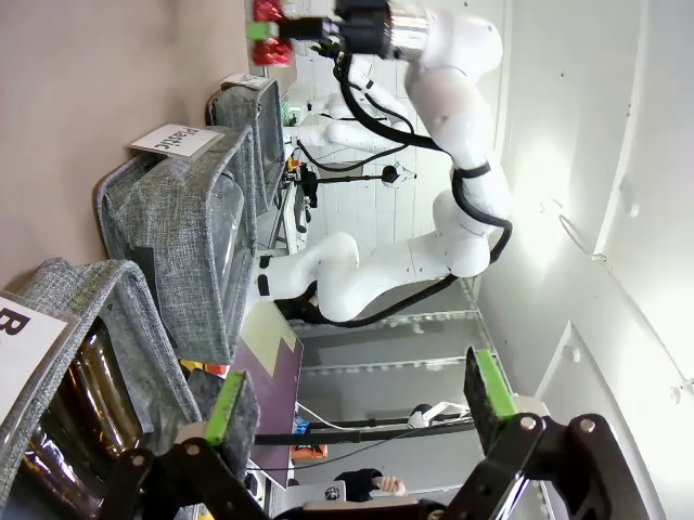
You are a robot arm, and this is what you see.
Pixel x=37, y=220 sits 0.23 meters from the camera.
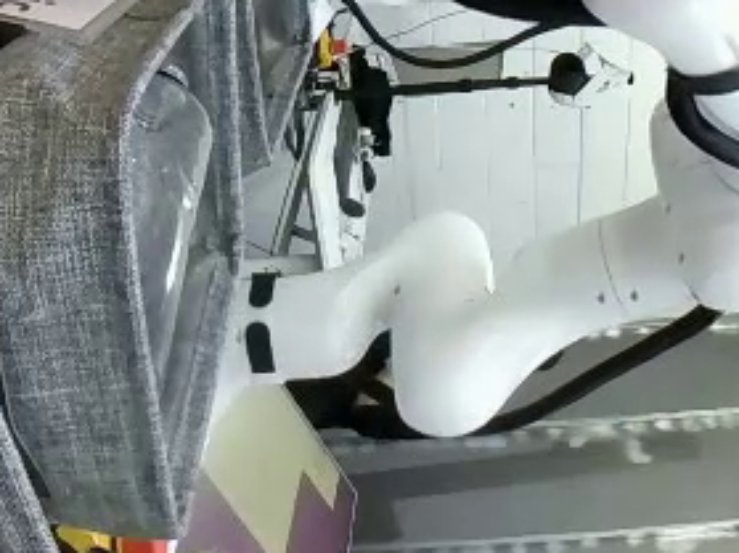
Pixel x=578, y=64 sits 2.23 meters from the camera.
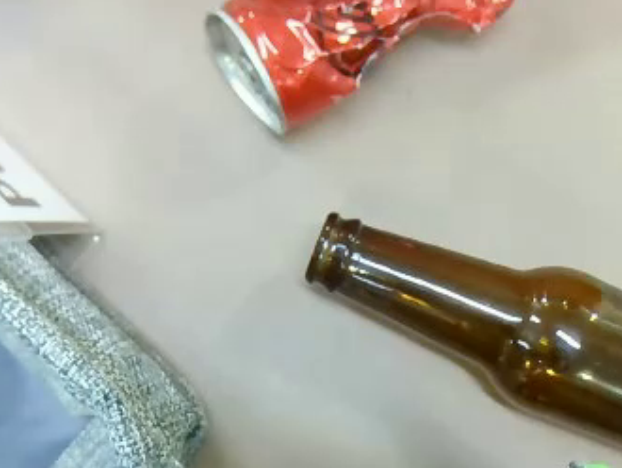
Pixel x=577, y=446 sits 0.25 meters from the camera.
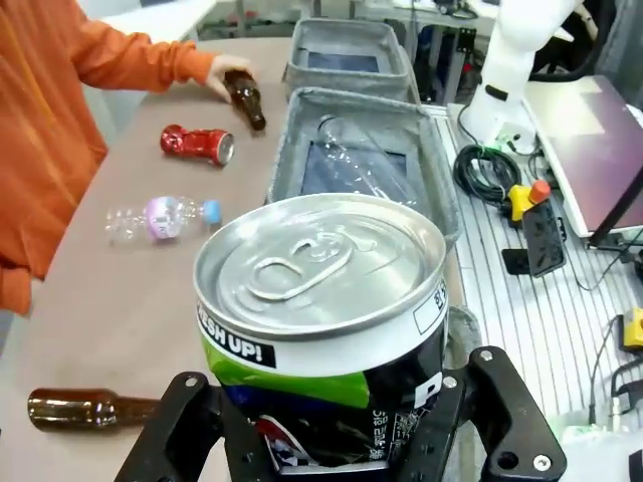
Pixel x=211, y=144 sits 0.54 meters from the camera.
